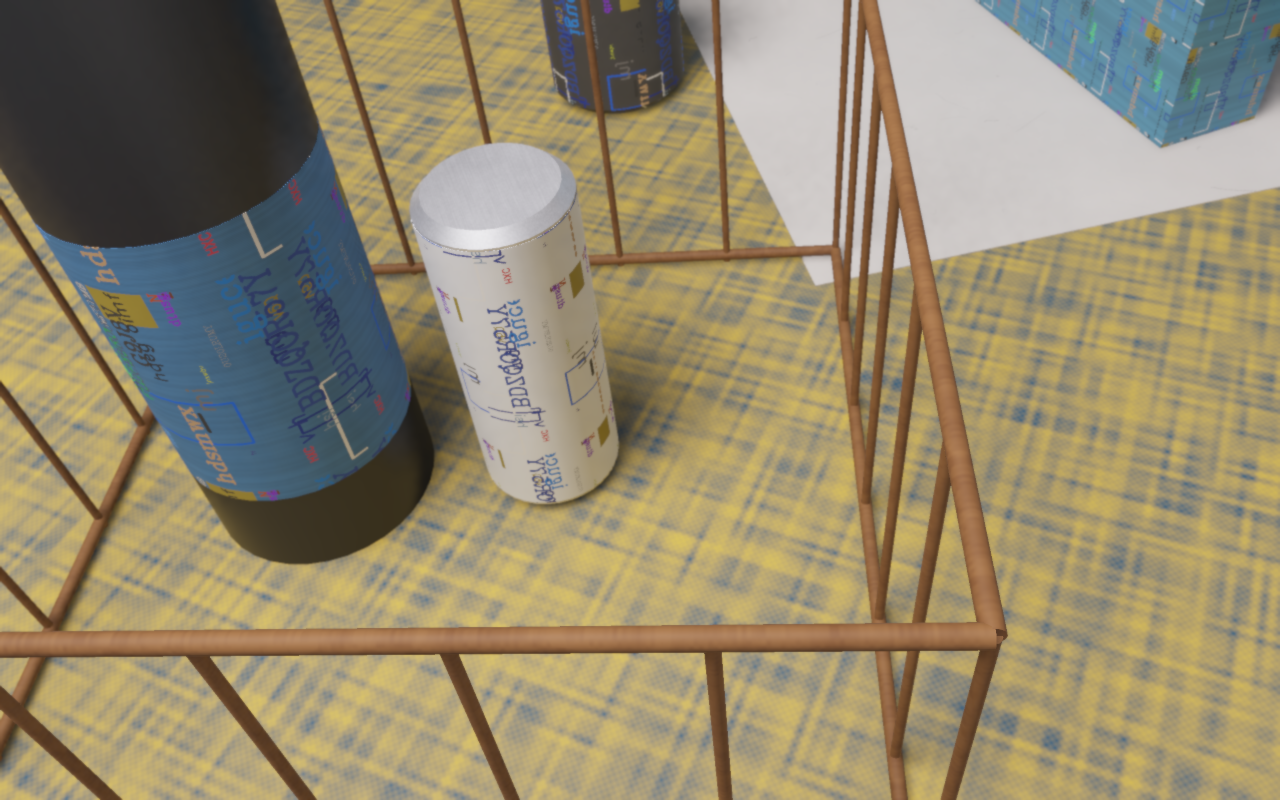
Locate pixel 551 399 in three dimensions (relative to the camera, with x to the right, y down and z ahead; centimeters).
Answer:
(-3.1, 0.0, 38.0)

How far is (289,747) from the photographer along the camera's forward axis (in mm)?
368

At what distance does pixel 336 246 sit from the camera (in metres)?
0.347

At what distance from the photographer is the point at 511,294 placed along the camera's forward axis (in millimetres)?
343

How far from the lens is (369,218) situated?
0.563 m

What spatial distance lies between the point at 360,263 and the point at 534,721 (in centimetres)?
16.3

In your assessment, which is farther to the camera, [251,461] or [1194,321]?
[1194,321]

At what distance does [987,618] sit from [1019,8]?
51.1 cm

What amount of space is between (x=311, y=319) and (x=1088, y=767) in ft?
0.913

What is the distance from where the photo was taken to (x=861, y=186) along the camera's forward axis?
1.779 feet

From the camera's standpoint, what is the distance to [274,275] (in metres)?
0.328

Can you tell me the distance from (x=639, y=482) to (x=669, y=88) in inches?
10.55

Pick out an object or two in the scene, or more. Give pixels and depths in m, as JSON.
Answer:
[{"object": "can", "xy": [520, 316], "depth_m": 0.350}]

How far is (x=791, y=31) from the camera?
2.125 feet

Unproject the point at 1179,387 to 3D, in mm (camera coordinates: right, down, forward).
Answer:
(215, -5, 438)

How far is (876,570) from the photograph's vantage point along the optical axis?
38.6 cm

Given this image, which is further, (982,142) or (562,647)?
(982,142)

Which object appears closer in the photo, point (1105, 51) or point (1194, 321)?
point (1194, 321)
